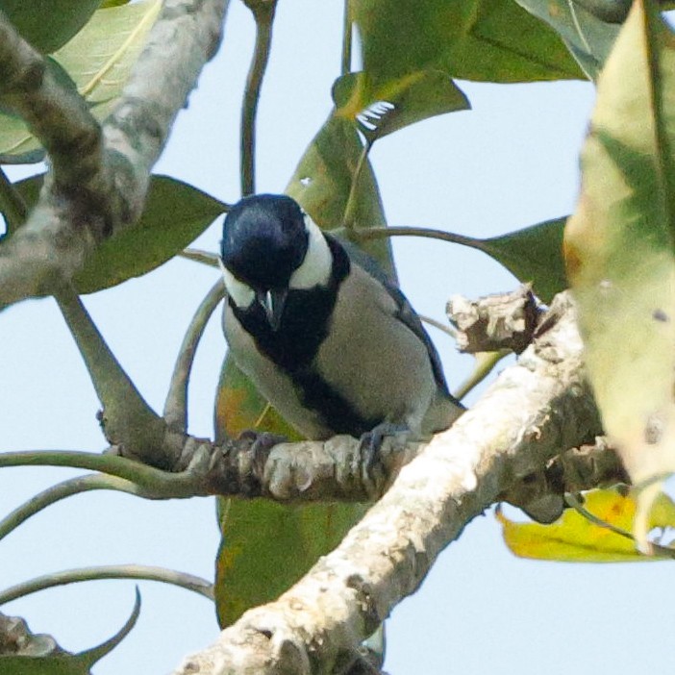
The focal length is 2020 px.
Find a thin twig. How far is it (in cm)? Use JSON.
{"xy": [187, 360], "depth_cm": 42.8}
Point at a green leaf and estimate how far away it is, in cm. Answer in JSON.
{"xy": [265, 523], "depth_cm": 47.6}
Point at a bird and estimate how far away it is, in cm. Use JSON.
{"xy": [325, 329], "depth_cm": 54.1}
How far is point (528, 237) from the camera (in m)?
0.449
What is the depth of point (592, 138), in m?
0.298
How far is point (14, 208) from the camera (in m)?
0.394
